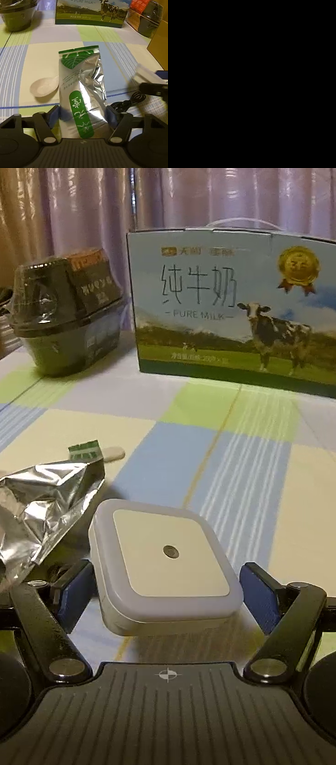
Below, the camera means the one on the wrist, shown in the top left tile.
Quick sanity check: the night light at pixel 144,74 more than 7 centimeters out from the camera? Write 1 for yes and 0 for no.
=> 1
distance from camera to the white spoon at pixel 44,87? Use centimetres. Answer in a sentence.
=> Seen from the camera, the white spoon at pixel 44,87 lies at a depth of 18.4 centimeters.
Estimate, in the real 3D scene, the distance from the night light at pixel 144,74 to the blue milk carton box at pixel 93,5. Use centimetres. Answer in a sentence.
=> Going straight from the night light at pixel 144,74 to the blue milk carton box at pixel 93,5 covers 29.4 centimeters.
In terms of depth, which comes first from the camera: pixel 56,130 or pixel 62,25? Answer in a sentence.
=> Pixel 56,130 and pixel 62,25 differ in depth, and the closer of them is pixel 56,130.
